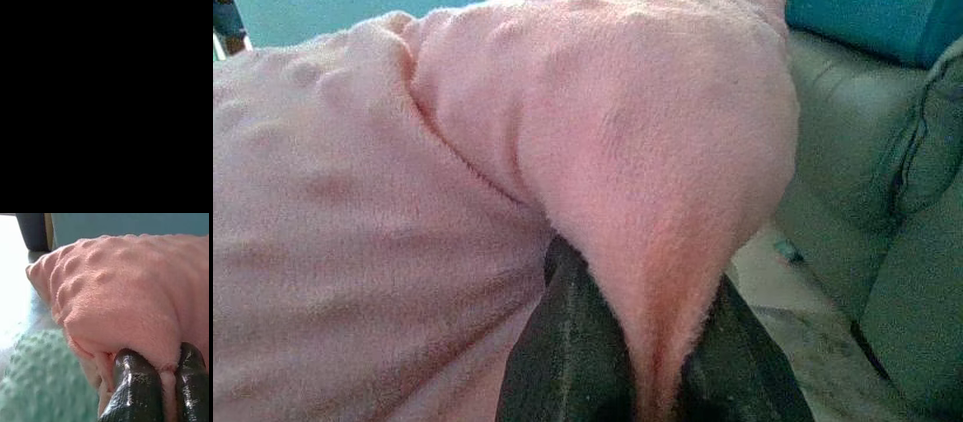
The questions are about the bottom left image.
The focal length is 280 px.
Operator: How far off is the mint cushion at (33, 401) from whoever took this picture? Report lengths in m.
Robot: It's 0.313 metres away.
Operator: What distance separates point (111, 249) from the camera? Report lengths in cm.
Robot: 14.3 centimetres, roughly.
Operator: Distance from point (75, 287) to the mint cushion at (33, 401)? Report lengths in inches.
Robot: They're about 8.7 inches apart.
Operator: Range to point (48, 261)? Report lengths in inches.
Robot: Roughly 7.5 inches.
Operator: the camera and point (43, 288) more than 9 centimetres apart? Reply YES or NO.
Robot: YES
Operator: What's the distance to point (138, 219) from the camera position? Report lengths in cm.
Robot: It's roughly 42.8 centimetres from the lens.
